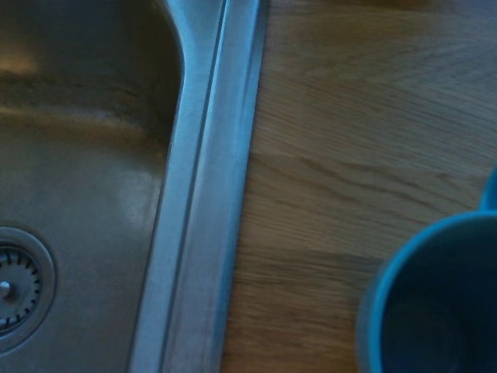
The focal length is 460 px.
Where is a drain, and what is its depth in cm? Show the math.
Position in the image: (19, 272)
Edge pixels: (20, 249), (20, 323)
Size in the image = 323 - 249 = 74 px
Real size ≈ 6.6 cm
Distance from the camera = focal length * real size / size in the image = 460 * 6.6 / 74 = 41.0 cm
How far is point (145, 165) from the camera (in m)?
0.449
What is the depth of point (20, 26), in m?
0.366
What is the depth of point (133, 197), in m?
0.442
